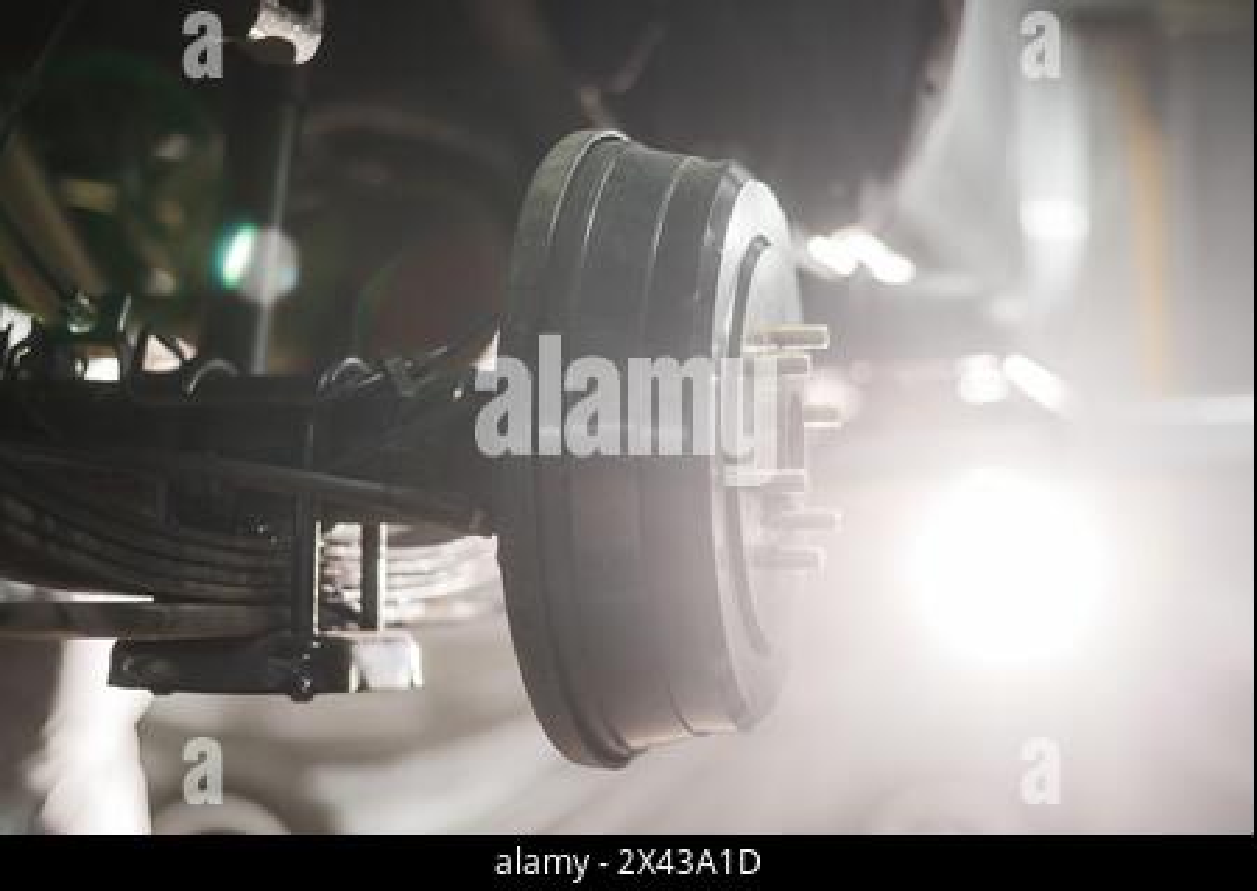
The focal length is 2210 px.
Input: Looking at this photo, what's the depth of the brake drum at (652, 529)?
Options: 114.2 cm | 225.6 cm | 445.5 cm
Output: 114.2 cm
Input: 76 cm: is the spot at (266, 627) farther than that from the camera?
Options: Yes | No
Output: Yes
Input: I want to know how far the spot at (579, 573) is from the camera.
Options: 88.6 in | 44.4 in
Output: 44.4 in
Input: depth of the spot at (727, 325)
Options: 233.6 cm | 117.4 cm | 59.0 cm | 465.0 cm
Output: 117.4 cm
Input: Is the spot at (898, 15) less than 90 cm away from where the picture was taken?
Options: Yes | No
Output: No
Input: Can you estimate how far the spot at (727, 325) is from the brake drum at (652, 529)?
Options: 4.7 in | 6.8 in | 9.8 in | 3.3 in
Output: 4.7 in
